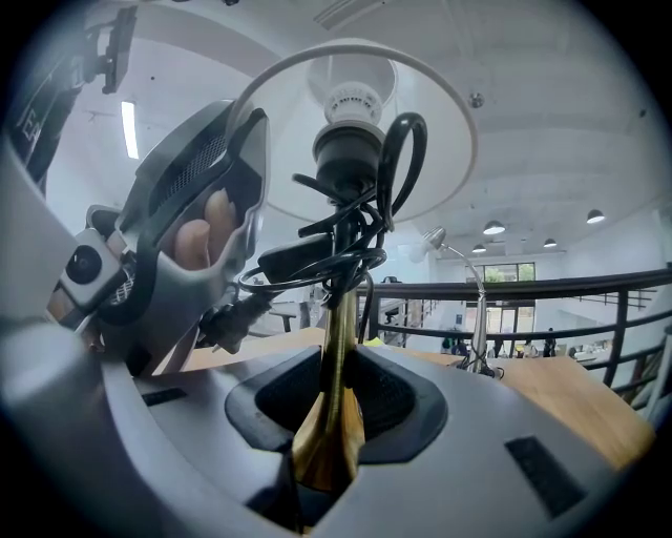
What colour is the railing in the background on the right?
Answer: The railing is black.
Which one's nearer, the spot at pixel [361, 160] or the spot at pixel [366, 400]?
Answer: spot at pixel [366, 400]
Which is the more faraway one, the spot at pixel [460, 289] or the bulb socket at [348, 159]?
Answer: spot at pixel [460, 289]
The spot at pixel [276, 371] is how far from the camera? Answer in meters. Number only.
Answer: 0.065
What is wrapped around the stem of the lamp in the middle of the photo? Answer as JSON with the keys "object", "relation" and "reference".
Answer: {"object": "cord", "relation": "wrapped around", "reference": "lamp stem"}
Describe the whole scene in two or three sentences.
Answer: A wide-angle view shows a lamp up close, with a round pale shade, a bulb and a cable tangled around its stem. Grey gripper parts surround it, and fingertips can be seen inside the grey part on the left. Behind it are a wooden surface, another lamp with a curved neck, a railing and a large bright room with ceiling lights.
